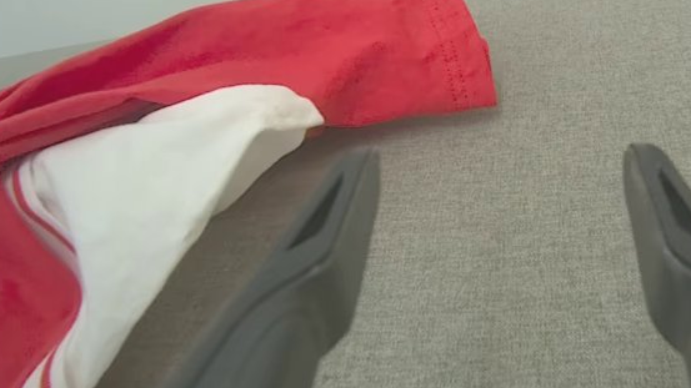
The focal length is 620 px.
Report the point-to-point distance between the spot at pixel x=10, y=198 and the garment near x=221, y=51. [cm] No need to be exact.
9
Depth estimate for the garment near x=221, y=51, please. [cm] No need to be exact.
28
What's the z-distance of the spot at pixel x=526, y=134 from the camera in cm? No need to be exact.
25
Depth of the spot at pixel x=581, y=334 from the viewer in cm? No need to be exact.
17
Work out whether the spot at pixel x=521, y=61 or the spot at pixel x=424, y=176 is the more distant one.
spot at pixel x=521, y=61
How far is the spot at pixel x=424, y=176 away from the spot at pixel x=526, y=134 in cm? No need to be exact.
5
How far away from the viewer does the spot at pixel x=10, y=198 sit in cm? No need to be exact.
25
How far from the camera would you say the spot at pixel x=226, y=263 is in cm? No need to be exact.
25
